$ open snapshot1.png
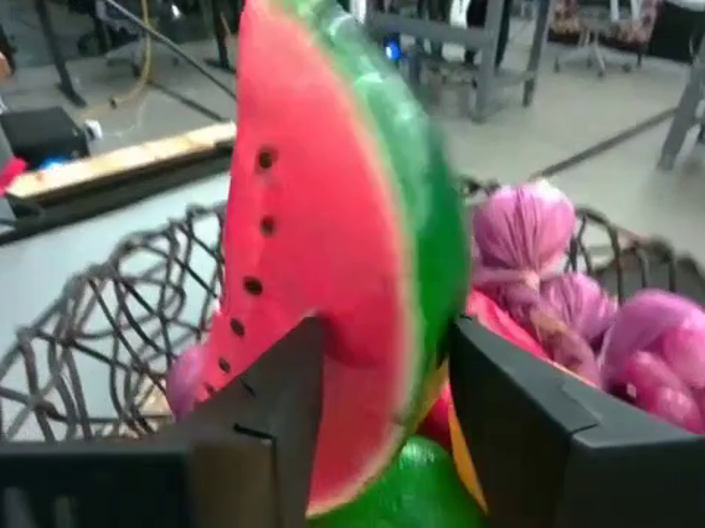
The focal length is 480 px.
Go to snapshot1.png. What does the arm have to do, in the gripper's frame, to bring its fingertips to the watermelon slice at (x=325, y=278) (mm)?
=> About 15 millimetres left, 19 millimetres up and 7 millimetres back.
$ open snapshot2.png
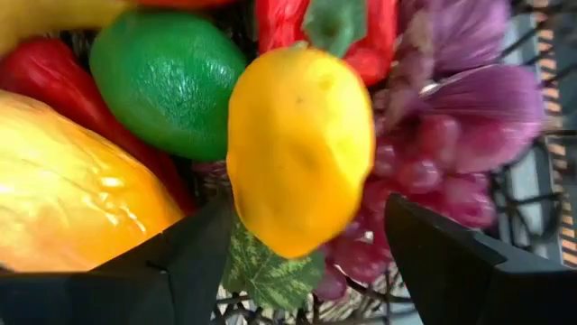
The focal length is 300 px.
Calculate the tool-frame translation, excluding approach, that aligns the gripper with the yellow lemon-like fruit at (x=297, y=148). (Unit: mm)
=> Translate 7 millimetres left and 26 millimetres up.
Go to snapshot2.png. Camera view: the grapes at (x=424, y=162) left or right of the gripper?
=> The grapes at (x=424, y=162)? right.
